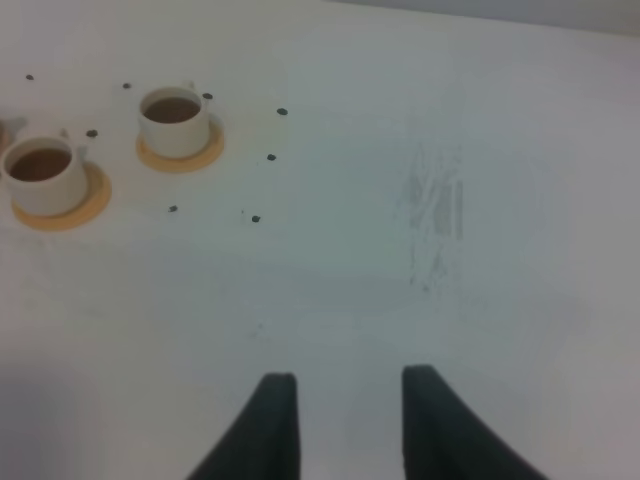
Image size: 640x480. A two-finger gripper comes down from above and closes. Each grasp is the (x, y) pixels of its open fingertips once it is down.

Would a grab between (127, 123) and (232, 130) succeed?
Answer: Yes

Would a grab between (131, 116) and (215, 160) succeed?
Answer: Yes

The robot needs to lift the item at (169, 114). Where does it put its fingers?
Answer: [[128, 141], [222, 128]]

